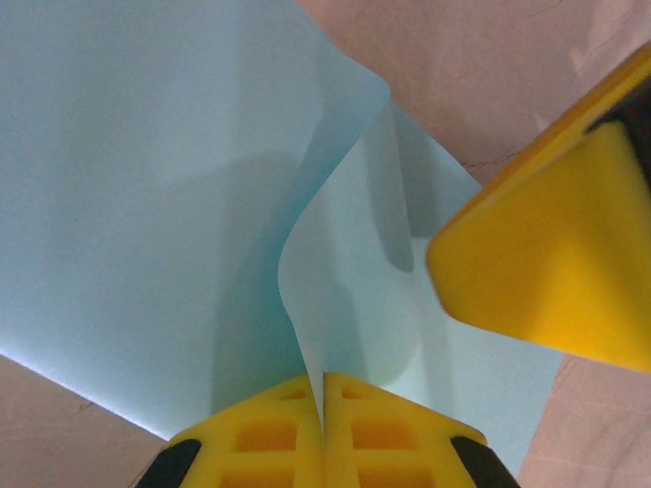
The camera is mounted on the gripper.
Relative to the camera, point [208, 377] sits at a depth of 8.6 cm.
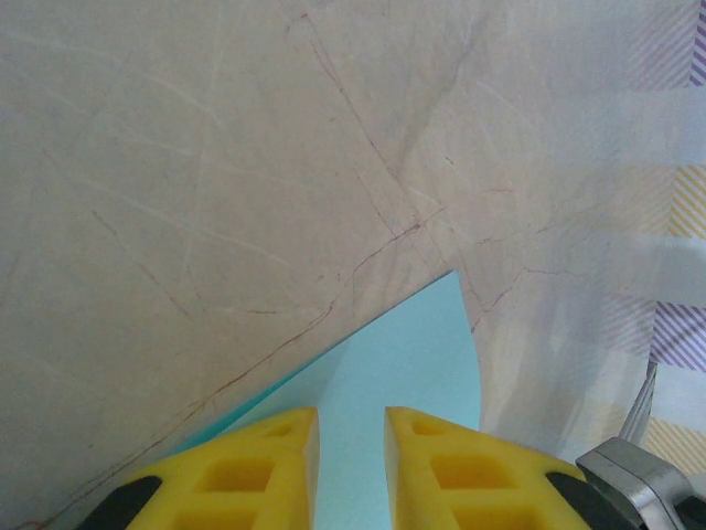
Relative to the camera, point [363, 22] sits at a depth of 9.2 cm.
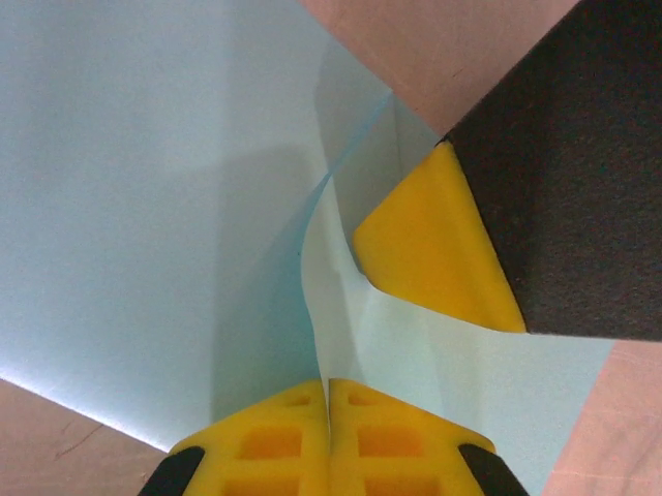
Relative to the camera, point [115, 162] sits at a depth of 8.1 cm.
